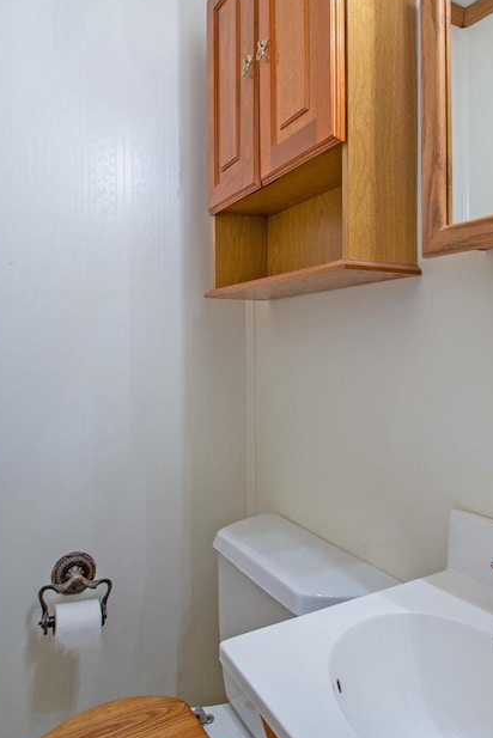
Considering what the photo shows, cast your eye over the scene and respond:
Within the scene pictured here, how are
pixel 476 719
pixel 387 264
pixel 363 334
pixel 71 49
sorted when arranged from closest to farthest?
pixel 476 719
pixel 387 264
pixel 363 334
pixel 71 49

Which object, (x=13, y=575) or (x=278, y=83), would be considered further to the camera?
(x=13, y=575)

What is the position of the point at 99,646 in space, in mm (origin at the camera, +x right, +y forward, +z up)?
(-403, 1446, -764)

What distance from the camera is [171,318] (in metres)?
1.53

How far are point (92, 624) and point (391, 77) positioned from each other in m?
1.40

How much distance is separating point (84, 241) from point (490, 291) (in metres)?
1.03

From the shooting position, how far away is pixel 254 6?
3.94 ft

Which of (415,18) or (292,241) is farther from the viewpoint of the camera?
(292,241)

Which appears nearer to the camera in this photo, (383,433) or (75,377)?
(383,433)

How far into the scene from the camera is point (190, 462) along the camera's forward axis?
5.13 feet

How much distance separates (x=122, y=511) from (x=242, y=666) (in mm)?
869

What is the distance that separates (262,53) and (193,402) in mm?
923

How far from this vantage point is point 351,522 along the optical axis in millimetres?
1212

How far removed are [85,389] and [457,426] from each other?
3.12ft

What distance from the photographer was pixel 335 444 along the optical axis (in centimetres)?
127

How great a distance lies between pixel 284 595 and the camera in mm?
1072

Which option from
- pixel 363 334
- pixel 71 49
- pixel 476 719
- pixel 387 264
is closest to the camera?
pixel 476 719

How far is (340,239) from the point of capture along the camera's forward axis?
4.05ft

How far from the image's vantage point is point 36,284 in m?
1.37

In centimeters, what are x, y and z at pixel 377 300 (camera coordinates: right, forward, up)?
(28, 113, 15)

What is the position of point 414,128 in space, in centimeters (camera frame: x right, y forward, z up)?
(33, 100, 47)

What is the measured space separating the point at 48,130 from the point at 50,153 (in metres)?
0.06

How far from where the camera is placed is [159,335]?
59.7 inches
